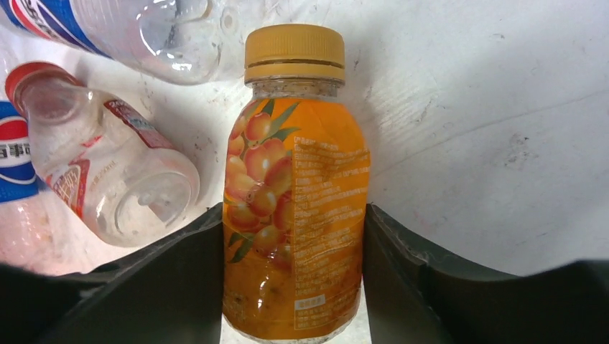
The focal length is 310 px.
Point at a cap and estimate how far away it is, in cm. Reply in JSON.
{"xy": [290, 49], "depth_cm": 10.4}
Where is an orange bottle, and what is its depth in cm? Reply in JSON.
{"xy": [299, 154], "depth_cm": 9.9}
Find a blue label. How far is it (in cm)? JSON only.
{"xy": [43, 17], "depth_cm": 15.1}
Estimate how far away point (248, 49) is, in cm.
11.2
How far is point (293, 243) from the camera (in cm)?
10.1
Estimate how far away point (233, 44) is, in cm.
14.2
